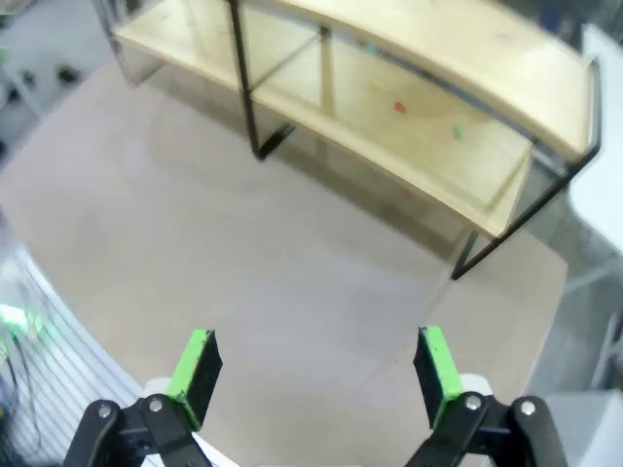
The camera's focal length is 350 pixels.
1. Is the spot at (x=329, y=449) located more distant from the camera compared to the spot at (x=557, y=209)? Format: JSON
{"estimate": false}
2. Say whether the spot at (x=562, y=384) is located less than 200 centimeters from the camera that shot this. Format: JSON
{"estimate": true}
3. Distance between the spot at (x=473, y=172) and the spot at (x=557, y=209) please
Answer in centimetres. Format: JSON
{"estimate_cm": 151.2}
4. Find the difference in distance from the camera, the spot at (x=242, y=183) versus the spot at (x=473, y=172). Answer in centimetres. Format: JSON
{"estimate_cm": 17.7}
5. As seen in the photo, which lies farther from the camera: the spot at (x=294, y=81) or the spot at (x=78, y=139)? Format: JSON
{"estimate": "spot at (x=78, y=139)"}
